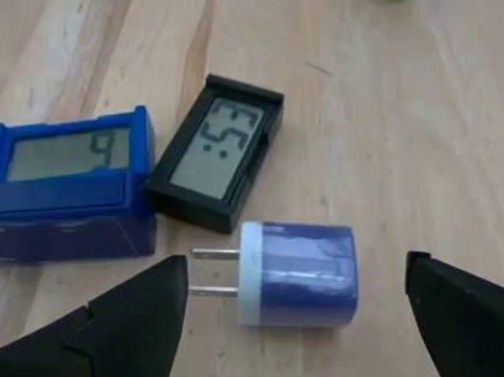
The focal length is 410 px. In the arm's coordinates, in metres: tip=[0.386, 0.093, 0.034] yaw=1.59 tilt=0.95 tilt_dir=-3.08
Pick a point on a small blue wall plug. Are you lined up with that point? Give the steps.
Small blue wall plug: at (299, 272)
Going straight down, the gripper lands at: (294, 280)
Offset right in the image ≈ 0.001 m
Offset up in the image ≈ 0.002 m
Image right, in the arm's axes = (cos(yaw), sin(yaw)) = (cos(1.59), sin(1.59)) = (-0.019, 1.000)
Image up, in the arm's axes = (-sin(yaw), cos(yaw)) = (-1.000, -0.019)
Move = offset right · image right + offset up · image up = 0.001 · (-0.019, 1.000) + 0.002 · (-1.000, -0.019) = (-0.002, 0.001) m
Goal = tip + move = (0.386, 0.093) + (-0.002, 0.001) = (0.384, 0.094) m
Length of the move = √((-0.002)² + 0.001²) = 0.002 m
Lined up (within 0.02 m)? 0.002 < 0.02, so yes
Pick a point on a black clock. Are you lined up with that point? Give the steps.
Black clock: at (218, 142)
Going straight down, the gripper lands at: (294, 280)
Offset right in the image ≈ -0.027 m
Offset up in the image ≈ 0.062 m
Image right, in the arm's axes = (cos(yaw), sin(yaw)) = (cos(1.59), sin(1.59)) = (-0.019, 1.000)
Image up, in the arm's axes = (-sin(yaw), cos(yaw)) = (-1.000, -0.019)
Move = offset right · image right + offset up · image up = -0.027 · (-0.019, 1.000) + 0.062 · (-1.000, -0.019) = (-0.061, -0.028) m
Goal = tip + move = (0.386, 0.093) + (-0.061, -0.028) = (0.325, 0.065) m
Length of the move = √((-0.061)² + (-0.028)²) = 0.067 m
Lined up (within 0.02 m)? 0.067 ≥ 0.02, so no
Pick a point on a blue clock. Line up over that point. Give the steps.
Blue clock: at (45, 200)
Going straight down, the gripper lands at: (294, 280)
Offset right in the image ≈ -0.075 m
Offset up in the image ≈ 0.022 m
Image right, in the arm's axes = (cos(yaw), sin(yaw)) = (cos(1.59), sin(1.59)) = (-0.019, 1.000)
Image up, in the arm's axes = (-sin(yaw), cos(yaw)) = (-1.000, -0.019)
Move = offset right · image right + offset up · image up = -0.075 · (-0.019, 1.000) + 0.022 · (-1.000, -0.019) = (-0.021, -0.075) m
Goal = tip + move = (0.386, 0.093) + (-0.021, -0.075) = (0.365, 0.018) m
Length of the move = √((-0.021)² + (-0.075)²) = 0.078 m
Already lined up (within 0.02 m)? 0.078 ≥ 0.02, so no
